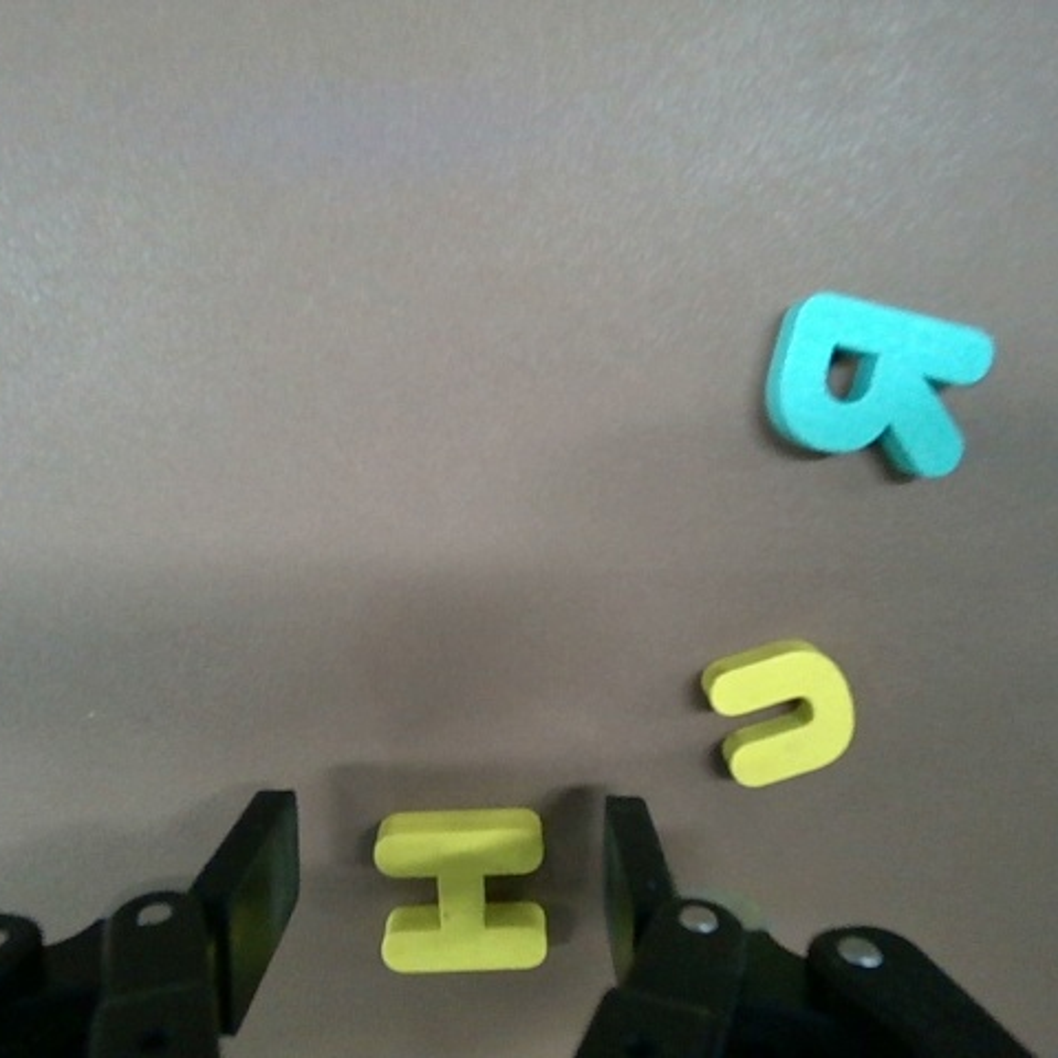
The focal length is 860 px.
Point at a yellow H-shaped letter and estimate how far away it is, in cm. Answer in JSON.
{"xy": [463, 887], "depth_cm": 15.9}
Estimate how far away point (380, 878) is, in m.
0.168
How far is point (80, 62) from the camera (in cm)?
14.0
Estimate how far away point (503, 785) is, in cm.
16.4
